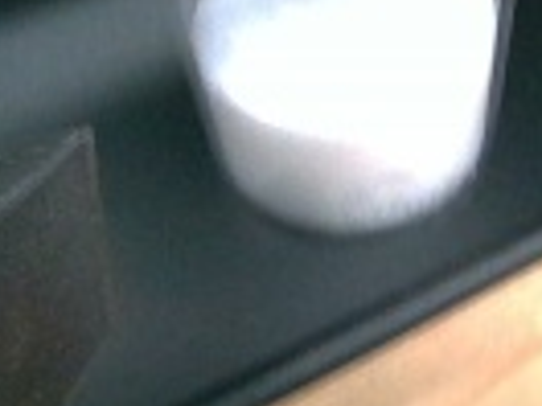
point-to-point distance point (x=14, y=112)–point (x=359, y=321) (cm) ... 8.9
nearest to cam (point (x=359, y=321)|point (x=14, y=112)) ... point (x=359, y=321)
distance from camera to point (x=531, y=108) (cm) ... 18.7
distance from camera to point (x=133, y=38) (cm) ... 20.7
